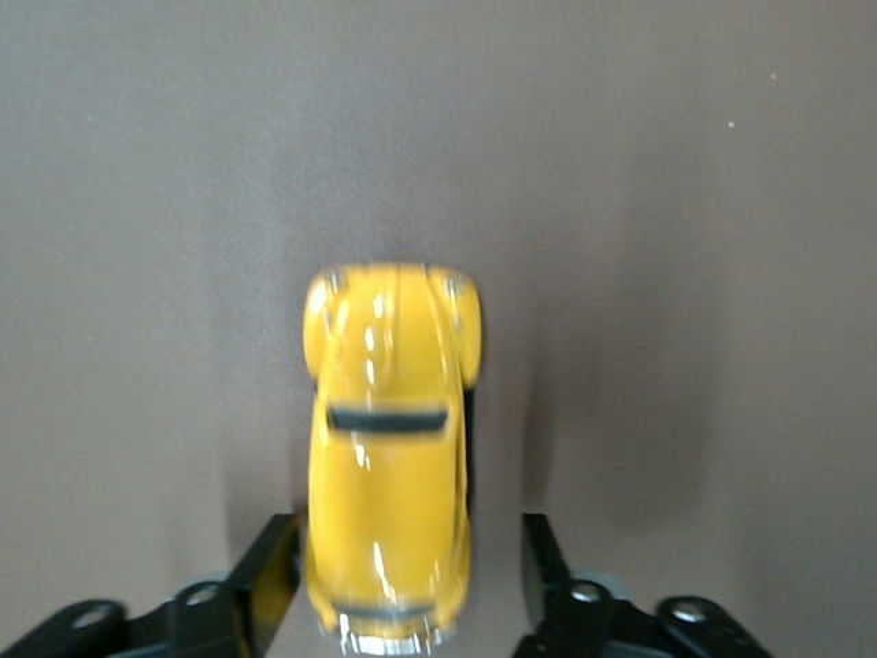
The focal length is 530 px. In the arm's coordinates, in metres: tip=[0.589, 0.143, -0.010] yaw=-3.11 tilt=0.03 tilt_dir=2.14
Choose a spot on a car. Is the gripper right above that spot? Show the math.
Car: pixel (391, 453)
Spot straight below the gripper: (409, 535)
Error right in the image ≈ -0.002 m
Error up in the image ≈ 0.038 m
Image right, in the arm's axes = (cos(yaw), sin(yaw)) = (cos(-3.11), sin(-3.11)) = (-1.000, -0.032)
Image up, in the arm's axes = (-sin(yaw), cos(yaw)) = (0.032, -1.000)
Move = error right · image right + error up · image up = -0.002 · (-1.000, -0.032) + 0.038 · (0.032, -1.000) = (0.003, -0.038) m
Goal = tip + move = (0.589, 0.143) + (0.003, -0.038) = (0.592, 0.105) m
Length of the move = √(0.003² + (-0.038)²) = 0.038 m
Lined up (within 0.02 m)? 0.038 ≥ 0.02, so no
